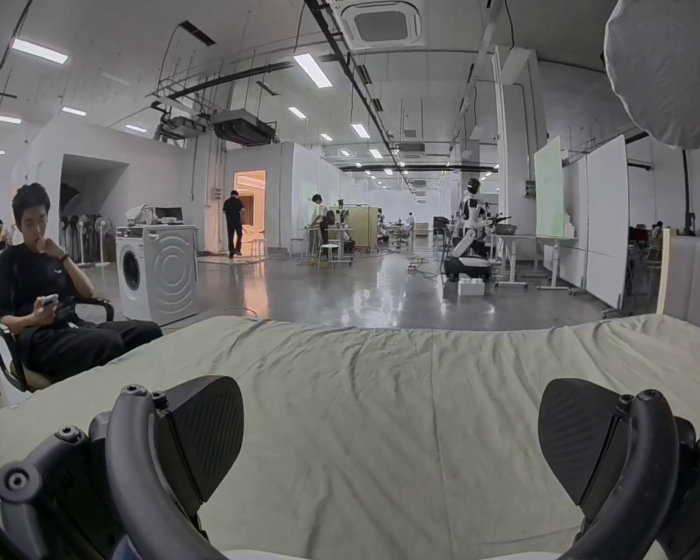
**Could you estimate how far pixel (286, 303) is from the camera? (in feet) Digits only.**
11

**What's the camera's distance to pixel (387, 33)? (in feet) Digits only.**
9

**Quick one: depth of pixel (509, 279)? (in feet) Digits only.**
12

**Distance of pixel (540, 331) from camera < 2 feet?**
Nope.

